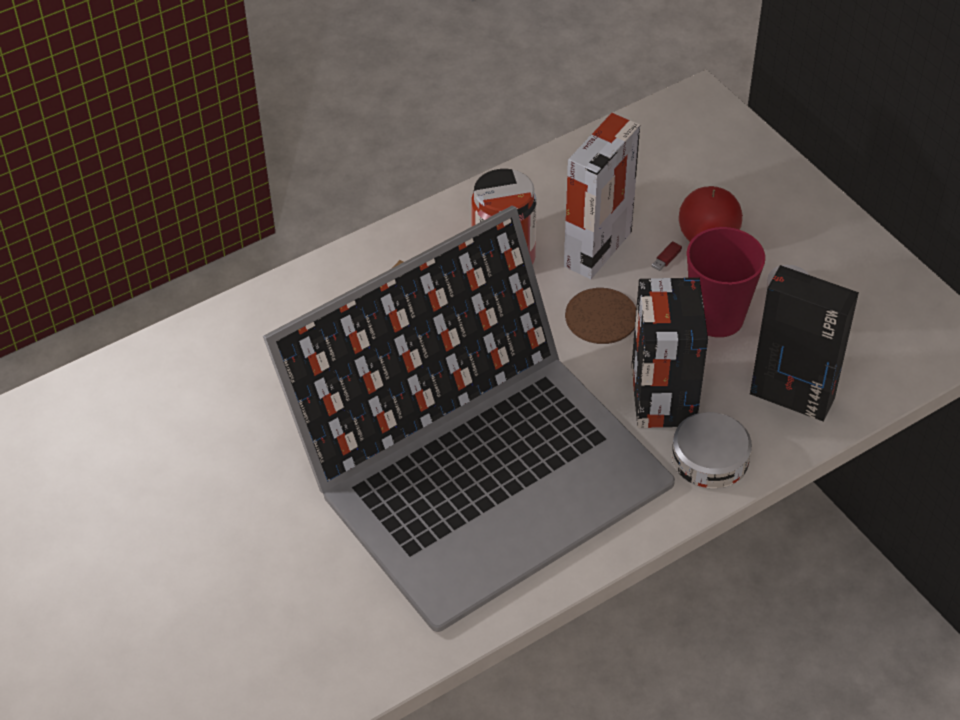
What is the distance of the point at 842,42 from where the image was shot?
2278 millimetres

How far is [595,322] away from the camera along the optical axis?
2.11 m

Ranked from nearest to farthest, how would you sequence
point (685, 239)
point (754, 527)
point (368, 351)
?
1. point (368, 351)
2. point (685, 239)
3. point (754, 527)

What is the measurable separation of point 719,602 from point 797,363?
0.82 m

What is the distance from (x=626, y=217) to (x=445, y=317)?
32.2 cm

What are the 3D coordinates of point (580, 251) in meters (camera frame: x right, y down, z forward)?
(0.119, -0.128, 2.131)

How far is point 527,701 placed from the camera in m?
2.59

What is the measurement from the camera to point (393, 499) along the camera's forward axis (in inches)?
76.14

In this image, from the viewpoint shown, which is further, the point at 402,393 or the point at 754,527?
the point at 754,527

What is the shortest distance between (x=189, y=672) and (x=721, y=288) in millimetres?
716

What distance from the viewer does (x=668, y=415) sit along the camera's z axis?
6.539 feet

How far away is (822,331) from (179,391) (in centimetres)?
72.2

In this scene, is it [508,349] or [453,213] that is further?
[453,213]

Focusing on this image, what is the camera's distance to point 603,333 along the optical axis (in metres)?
2.10

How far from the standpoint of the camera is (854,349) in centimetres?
208.2

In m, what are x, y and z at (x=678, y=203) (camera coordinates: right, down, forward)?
(0.247, -0.194, 2.237)

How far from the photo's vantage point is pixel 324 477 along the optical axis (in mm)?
1937
